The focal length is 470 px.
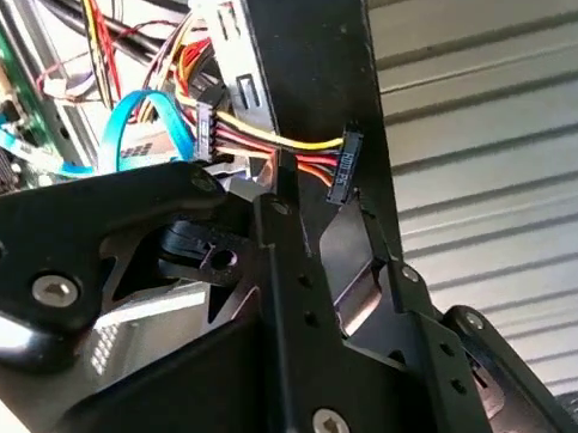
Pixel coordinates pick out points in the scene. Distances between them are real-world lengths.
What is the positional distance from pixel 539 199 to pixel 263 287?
356mm

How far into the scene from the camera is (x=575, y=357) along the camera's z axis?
1.529 feet

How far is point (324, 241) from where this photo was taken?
15.5 centimetres

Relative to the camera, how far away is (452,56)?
32.2cm

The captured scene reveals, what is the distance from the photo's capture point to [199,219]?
108 millimetres

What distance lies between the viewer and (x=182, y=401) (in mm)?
64

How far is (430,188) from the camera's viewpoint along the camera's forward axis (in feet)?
1.209

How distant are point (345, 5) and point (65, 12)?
173 mm

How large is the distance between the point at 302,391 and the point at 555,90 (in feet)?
1.142

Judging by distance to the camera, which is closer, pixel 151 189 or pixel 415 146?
pixel 151 189

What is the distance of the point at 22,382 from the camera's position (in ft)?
0.211

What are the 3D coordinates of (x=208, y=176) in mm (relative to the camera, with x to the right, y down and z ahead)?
(-20, -10, 118)

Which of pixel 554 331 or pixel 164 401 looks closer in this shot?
pixel 164 401

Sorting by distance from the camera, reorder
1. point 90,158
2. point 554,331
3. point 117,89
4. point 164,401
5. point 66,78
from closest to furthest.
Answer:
point 164,401, point 117,89, point 66,78, point 90,158, point 554,331

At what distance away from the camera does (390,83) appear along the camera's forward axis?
0.328 m

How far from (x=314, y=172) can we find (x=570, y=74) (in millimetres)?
268

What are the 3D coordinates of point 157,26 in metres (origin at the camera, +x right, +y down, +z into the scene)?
(-0.078, -0.113, 0.283)

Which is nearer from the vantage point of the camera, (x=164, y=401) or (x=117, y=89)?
(x=164, y=401)

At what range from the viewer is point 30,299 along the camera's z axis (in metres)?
0.065

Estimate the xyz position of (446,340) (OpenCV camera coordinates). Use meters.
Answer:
(0.033, 0.026, 0.097)

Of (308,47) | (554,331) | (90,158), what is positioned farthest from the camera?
(554,331)

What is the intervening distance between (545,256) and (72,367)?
0.421 metres
